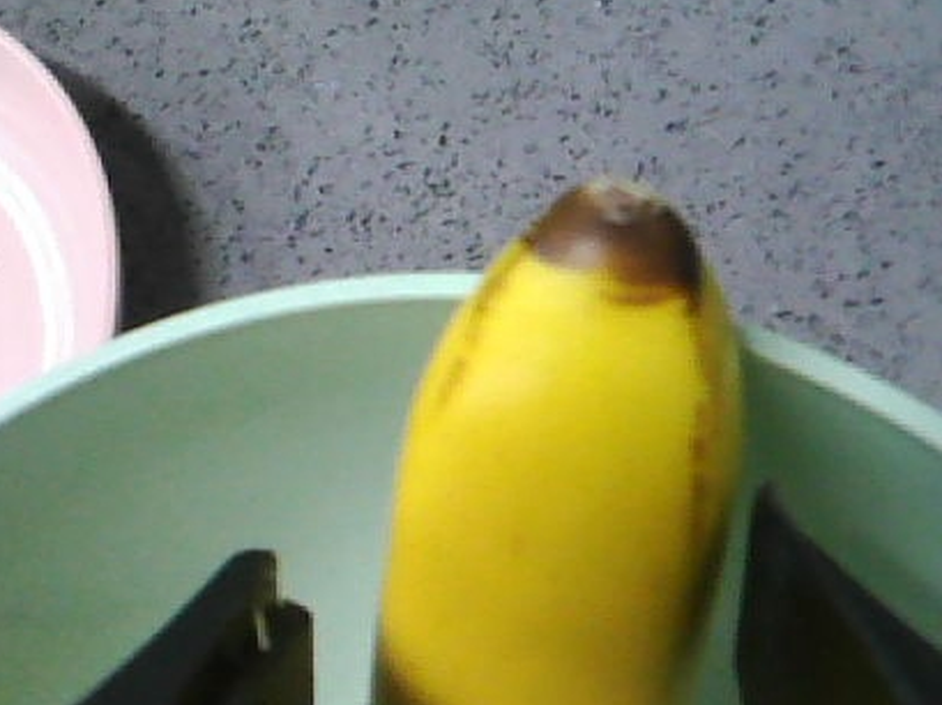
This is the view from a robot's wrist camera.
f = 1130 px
hand move to the banana: right by 4 millimetres / up by 18 millimetres / back by 4 millimetres
